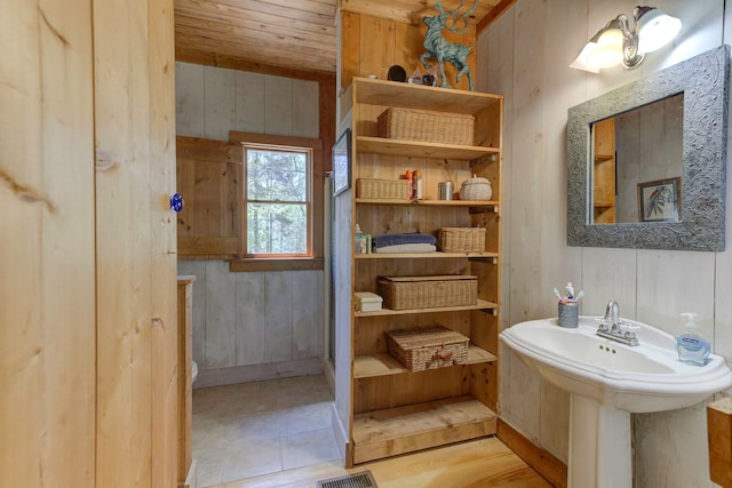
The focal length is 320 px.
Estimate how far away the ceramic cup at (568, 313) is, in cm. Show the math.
Endpoints: (568, 302), (568, 328)
Physical size ≈ 11.8 cm
Size in pixels = 328 − 302 = 26 px
Distance = focal length × physical size / size in pixels = 320 × 11.8 / 26 = 145.2 cm
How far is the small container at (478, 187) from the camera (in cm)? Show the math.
Endpoints: (459, 190), (492, 189)
Physical size ≈ 20.3 cm
Size in pixels = √((492 − 459)² + (190 − 189)²) = 33 px
Distance = focal length × physical size / size in pixels = 320 × 20.3 / 33 = 196.8 cm
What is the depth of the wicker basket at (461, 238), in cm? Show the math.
Endpoints: (437, 239), (485, 240)
Physical size ≈ 30.1 cm
Size in pixels = √((485 − 437)² + (240 − 239)²) = 48 px
Distance = focal length × physical size / size in pixels = 320 × 30.1 / 48 = 200.7 cm
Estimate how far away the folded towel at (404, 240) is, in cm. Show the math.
Endpoints: (372, 241), (435, 238)
Physical size ≈ 38.5 cm
Size in pixels = √((435 − 372)² + (241 − 238)²) = 63 px
Distance = focal length × physical size / size in pixels = 320 × 38.5 / 63 = 195.6 cm
